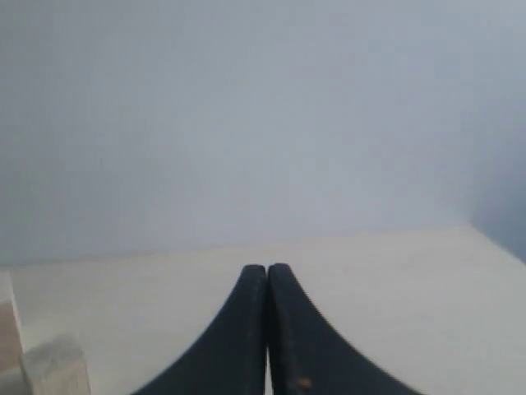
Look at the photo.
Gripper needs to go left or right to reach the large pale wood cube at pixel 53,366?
My answer: left.

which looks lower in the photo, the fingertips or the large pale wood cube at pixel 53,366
In the photo, the large pale wood cube at pixel 53,366 appears lower than the fingertips.

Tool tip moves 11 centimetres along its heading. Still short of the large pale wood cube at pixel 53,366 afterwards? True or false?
true

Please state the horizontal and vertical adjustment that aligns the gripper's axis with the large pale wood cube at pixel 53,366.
It's 19.4 centimetres to the left and 22.3 centimetres down.

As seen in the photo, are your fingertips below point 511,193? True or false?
True.

